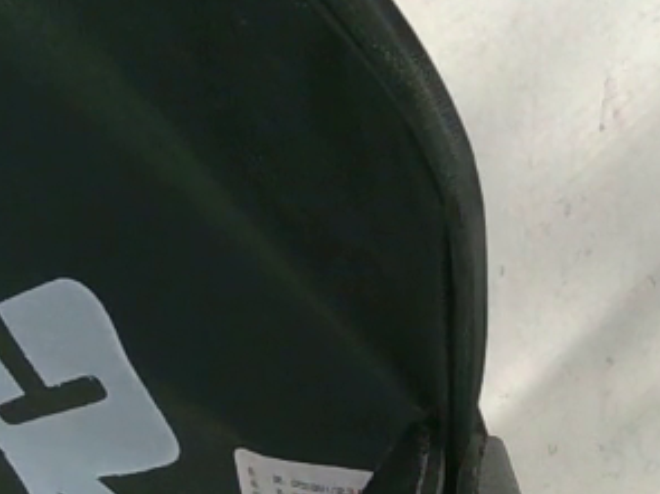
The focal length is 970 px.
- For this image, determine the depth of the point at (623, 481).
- I'd estimate 0.394 m.
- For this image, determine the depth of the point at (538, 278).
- I'd estimate 0.374 m.
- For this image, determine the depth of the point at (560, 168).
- I'd estimate 0.373 m.
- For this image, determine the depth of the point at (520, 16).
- I'd estimate 0.363 m.
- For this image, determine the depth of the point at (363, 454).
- I'd estimate 0.153 m.
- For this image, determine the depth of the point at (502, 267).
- I'd estimate 0.368 m.
